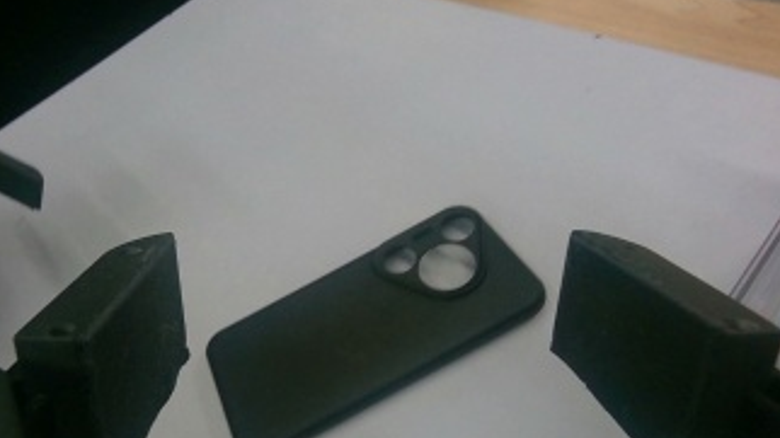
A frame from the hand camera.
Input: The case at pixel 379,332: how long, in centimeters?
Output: ~16.3cm
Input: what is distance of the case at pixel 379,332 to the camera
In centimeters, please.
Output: ~25.6cm
